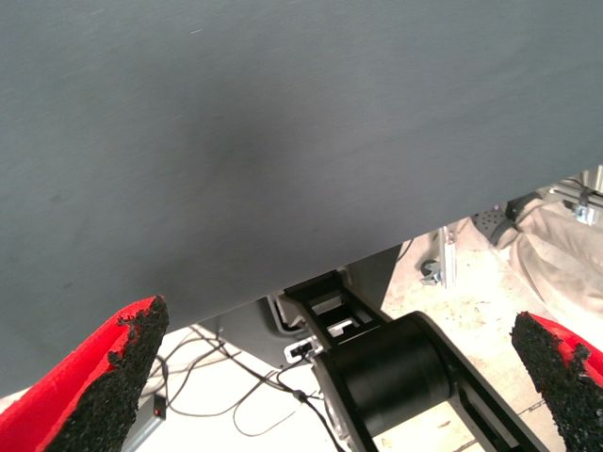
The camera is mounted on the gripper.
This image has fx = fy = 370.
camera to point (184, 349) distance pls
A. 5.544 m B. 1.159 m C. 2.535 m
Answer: B
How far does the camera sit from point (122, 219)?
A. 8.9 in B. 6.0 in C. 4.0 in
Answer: B
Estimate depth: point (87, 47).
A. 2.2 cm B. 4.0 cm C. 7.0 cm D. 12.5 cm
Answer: D
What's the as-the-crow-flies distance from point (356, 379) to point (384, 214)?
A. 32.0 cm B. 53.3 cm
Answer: A
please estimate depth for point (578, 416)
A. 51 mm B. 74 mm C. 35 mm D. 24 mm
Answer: B
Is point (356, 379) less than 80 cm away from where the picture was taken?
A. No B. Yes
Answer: B
